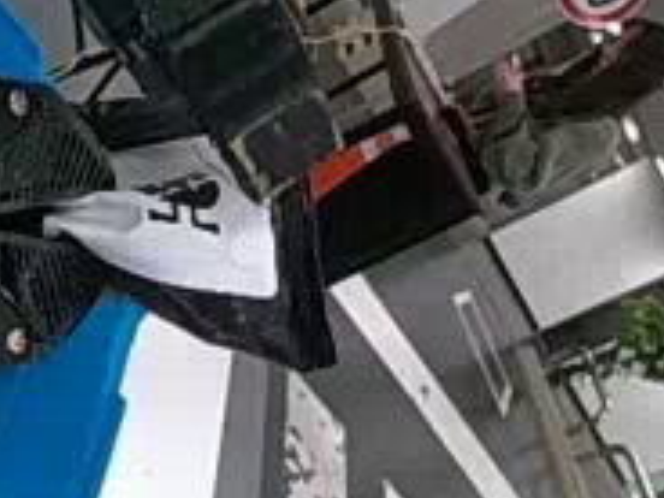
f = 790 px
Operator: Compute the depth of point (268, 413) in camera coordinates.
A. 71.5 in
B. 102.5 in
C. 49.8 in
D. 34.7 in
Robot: B.
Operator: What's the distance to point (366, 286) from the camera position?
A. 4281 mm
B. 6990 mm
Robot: A.
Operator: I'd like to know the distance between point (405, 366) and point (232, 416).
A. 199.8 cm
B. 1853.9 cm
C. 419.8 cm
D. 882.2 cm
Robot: A.
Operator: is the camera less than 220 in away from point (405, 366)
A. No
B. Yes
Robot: B.
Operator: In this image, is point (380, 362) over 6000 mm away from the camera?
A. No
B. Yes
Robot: A.
